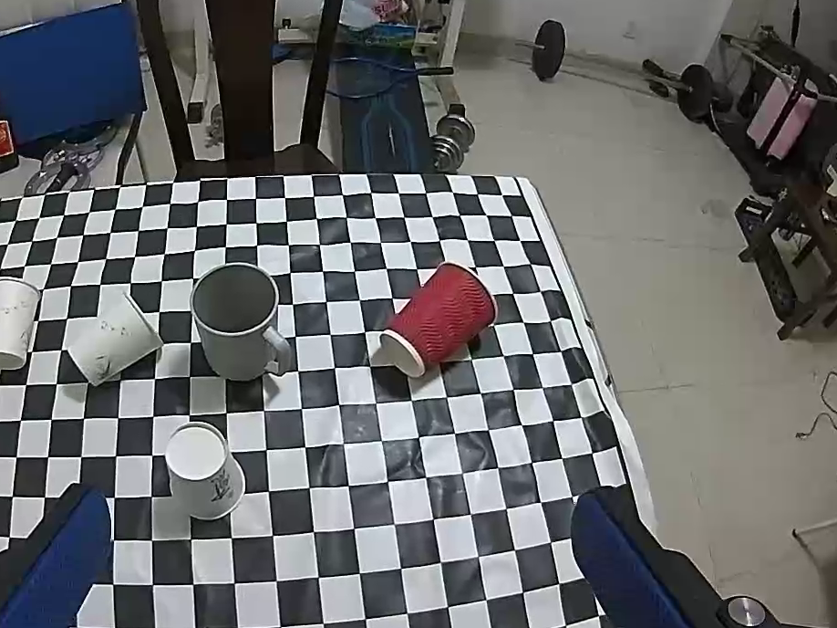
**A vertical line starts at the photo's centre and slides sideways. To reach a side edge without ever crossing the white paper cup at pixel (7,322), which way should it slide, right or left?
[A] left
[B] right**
B

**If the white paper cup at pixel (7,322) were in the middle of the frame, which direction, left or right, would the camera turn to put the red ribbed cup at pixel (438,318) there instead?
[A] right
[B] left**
A

